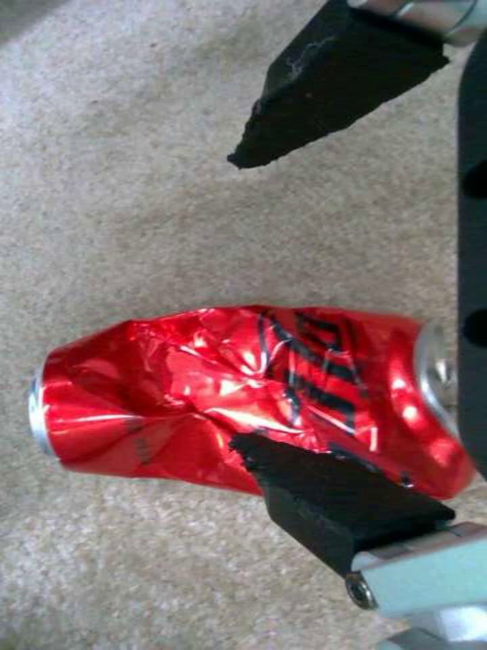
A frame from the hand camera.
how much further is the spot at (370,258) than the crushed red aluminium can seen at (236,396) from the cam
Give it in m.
About 0.029 m.

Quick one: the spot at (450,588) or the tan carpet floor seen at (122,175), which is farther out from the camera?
The tan carpet floor seen at (122,175).

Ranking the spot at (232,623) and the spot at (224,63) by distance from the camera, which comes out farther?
The spot at (224,63).

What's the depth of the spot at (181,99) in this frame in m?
About 0.216 m.

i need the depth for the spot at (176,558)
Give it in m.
About 0.157 m.

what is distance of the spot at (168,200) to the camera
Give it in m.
About 0.202 m.

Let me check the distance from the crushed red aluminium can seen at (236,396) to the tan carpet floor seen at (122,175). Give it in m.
About 0.160 m.

